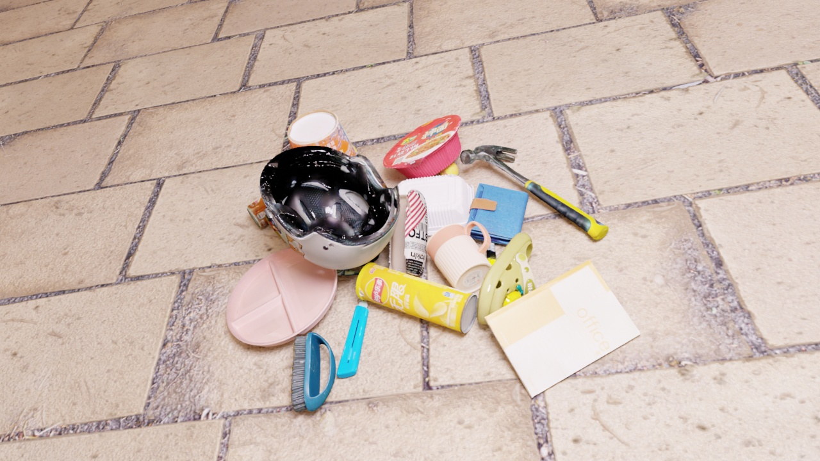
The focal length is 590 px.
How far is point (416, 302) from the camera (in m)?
1.00
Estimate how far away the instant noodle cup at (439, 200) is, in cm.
119.3
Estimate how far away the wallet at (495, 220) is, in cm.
114.3
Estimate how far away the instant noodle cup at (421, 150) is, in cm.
125.8
